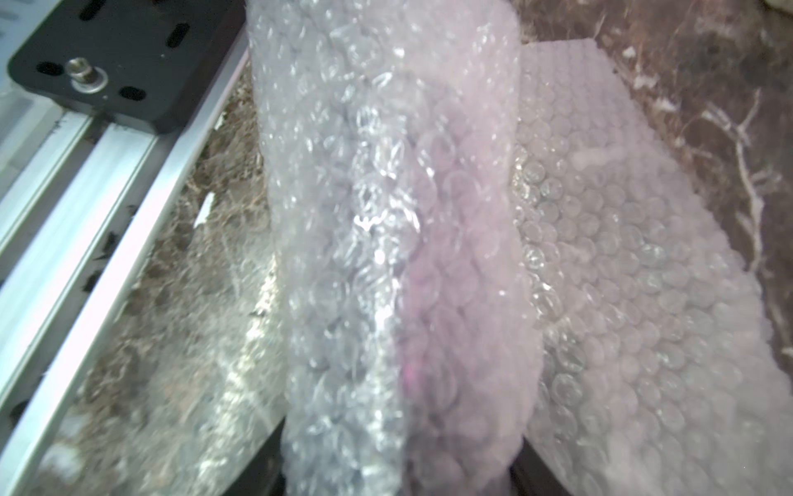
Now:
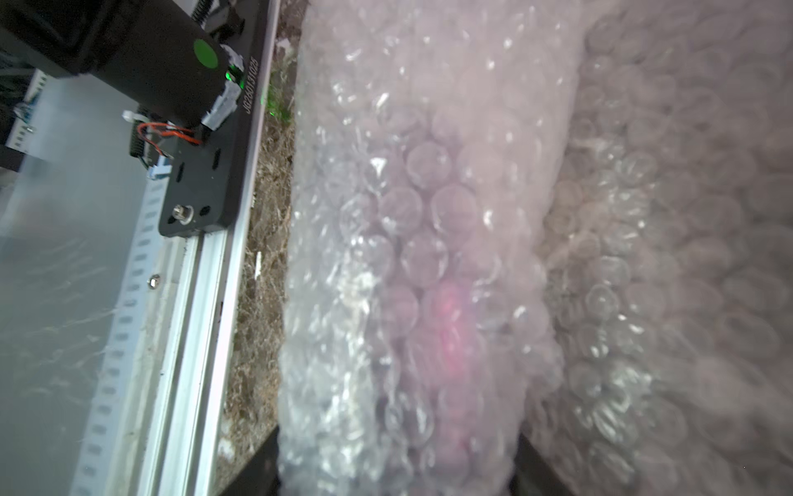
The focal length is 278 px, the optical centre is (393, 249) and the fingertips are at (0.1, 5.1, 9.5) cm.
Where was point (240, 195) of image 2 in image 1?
[199, 105]
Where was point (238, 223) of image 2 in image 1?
[184, 139]
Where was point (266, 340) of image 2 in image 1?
[192, 315]
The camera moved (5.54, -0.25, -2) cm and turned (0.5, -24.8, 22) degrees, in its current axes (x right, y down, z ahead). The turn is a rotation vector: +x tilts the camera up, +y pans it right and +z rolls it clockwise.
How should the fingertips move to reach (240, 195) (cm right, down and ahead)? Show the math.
In image 1: (199, 105)
Lens distortion: small
With the camera's turn undone = (199, 105) rotated by (-0.5, 24.8, -22) degrees = (312, 182)
Disparity in x = 312 − 240 = 72 px
Pixels from centre = 312 − 393 = -81 px
Depth = (focal length × move right − pixels from centre × move ahead) ÷ disparity = (278 × 5.54 − (-81) × (-2)) ÷ 72 = (1540.12 − 162) ÷ 72 = 1378.12 ÷ 72 = 19.1 cm
Right of the camera ≈ -10.5 cm
Down from the camera ≈ -3.4 cm
From the fingertips = (right, down, depth) − fingertips = (-10.5, -3.4, 19.1) − (0.1, 5.1, 9.5) = (-10.6, -8.5, 9.6) cm
Would closing now pinch that exact spot? no
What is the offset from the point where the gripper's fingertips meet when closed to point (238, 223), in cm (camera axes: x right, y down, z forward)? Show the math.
In image 1: (184, 139)
Lens distortion: small
With the camera's turn undone = (184, 139) rotated by (-0.5, 24.8, -22) degrees = (313, 212)
Disparity in x = 313 − 238 = 75 px
Pixels from centre = 313 − 393 = -80 px
Depth = (focal length × move right − pixels from centre × move ahead) ÷ disparity = (278 × 5.54 − (-80) × (-2)) ÷ 75 = (1540.12 − 160) ÷ 75 = 1380.12 ÷ 75 = 18.4 cm
Right of the camera = (x − centre x) × depth ÷ focal length = (238 − 393) × 18.4 ÷ 278 = -10.3 cm
Down from the camera = (y − centre y) × depth ÷ focal length = (223 − 249) × 18.4 ÷ 278 = -1.7 cm
From the fingertips = (right, down, depth) − fingertips = (-10.3, -1.7, 18.4) − (0.1, 5.1, 9.5) = (-10.4, -6.8, 8.9) cm
Would closing now pinch that exact spot? no
